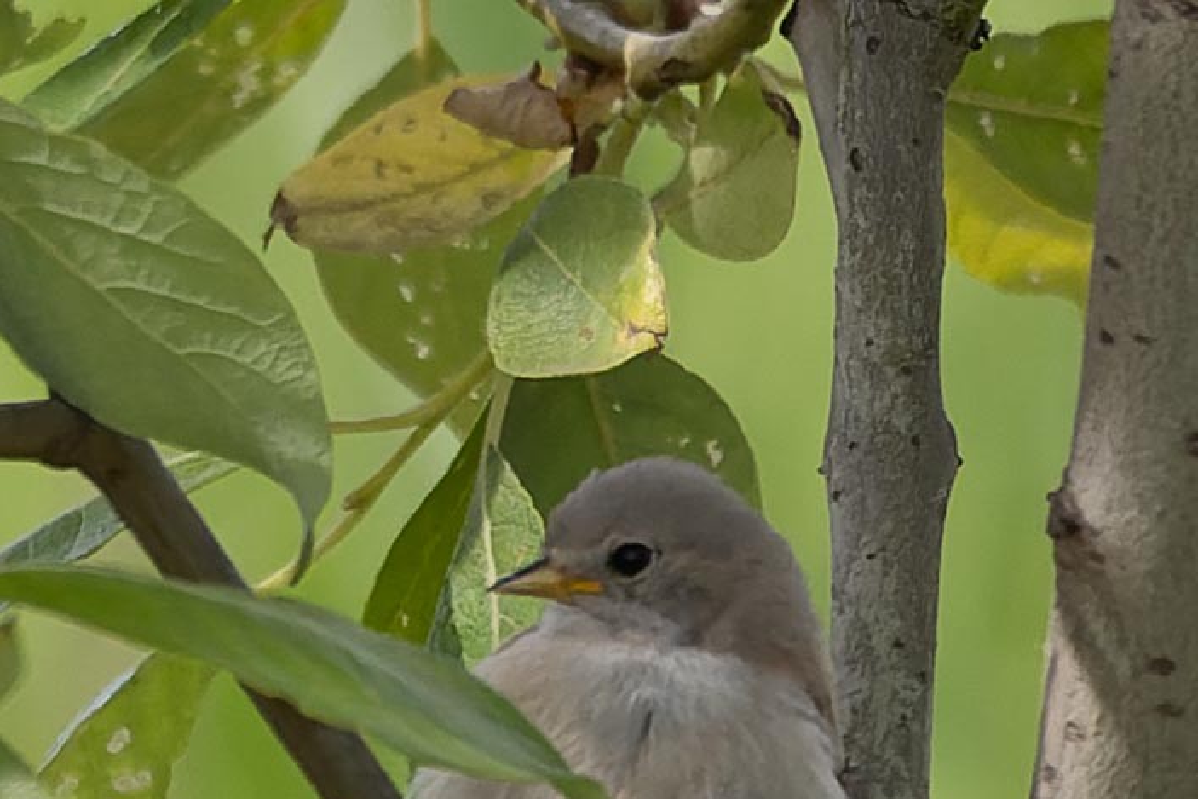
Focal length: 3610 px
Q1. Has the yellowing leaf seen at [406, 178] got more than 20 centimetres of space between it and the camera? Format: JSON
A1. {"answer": true}

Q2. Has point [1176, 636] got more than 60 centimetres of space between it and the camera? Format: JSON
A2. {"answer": false}

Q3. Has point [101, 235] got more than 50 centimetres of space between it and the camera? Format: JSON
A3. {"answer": false}

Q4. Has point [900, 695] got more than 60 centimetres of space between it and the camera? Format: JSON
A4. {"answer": false}

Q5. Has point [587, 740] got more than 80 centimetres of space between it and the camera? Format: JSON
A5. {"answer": false}

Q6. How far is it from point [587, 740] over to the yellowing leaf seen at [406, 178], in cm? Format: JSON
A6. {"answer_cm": 8.4}

